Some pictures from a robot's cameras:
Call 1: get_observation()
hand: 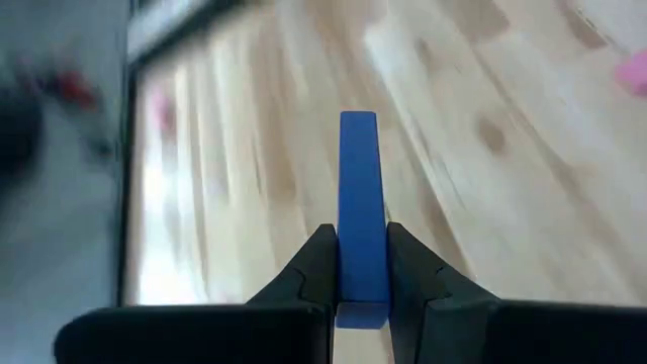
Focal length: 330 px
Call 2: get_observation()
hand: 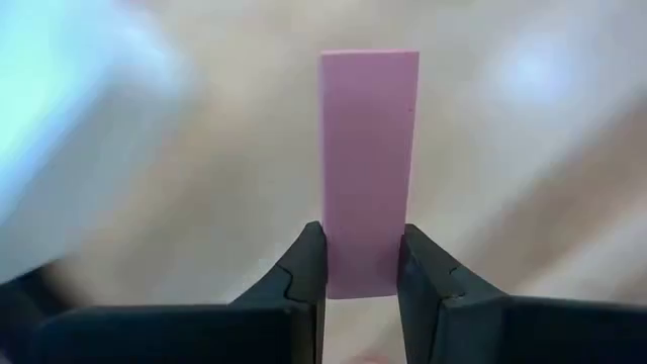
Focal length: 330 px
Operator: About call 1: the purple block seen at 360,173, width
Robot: About 0.014m.
